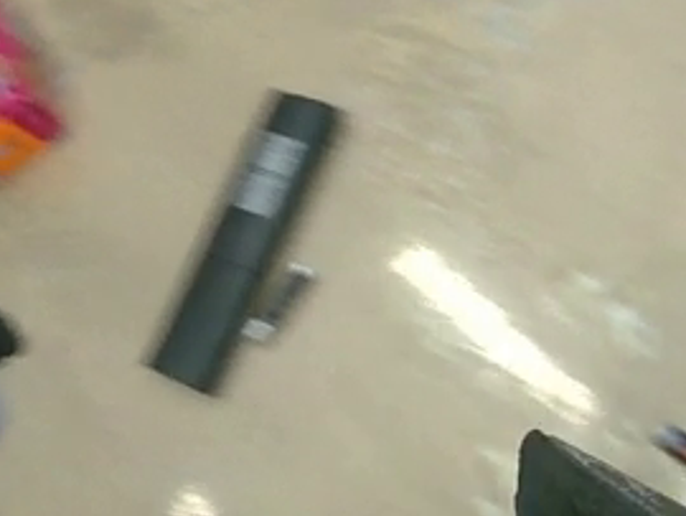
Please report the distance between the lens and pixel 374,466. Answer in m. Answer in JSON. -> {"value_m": 0.432}
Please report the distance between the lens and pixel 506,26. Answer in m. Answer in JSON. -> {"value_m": 0.488}
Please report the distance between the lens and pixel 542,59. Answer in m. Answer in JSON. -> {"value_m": 0.476}
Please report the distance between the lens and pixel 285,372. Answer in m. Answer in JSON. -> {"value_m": 0.461}
